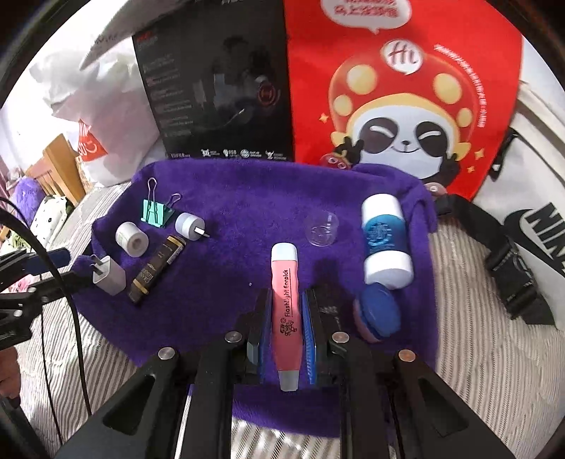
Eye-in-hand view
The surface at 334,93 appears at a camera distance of 6in.
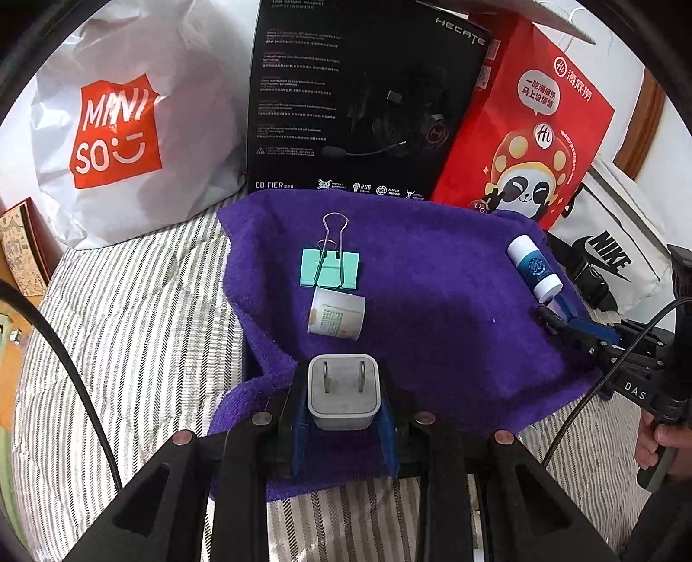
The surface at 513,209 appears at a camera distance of 11in.
